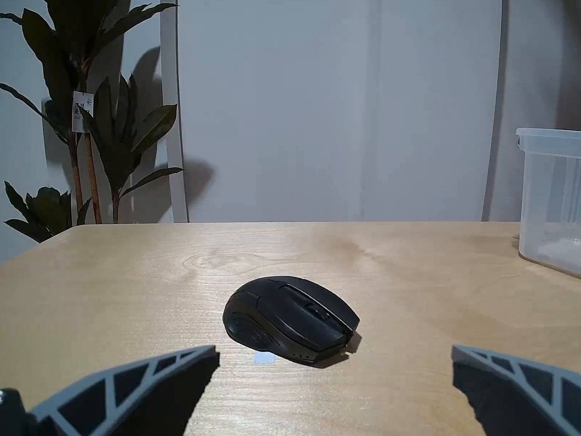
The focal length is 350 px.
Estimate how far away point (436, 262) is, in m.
0.43
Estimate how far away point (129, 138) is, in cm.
113.1
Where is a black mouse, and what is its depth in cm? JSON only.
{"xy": [291, 317], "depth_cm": 23.7}
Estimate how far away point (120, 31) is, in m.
0.96
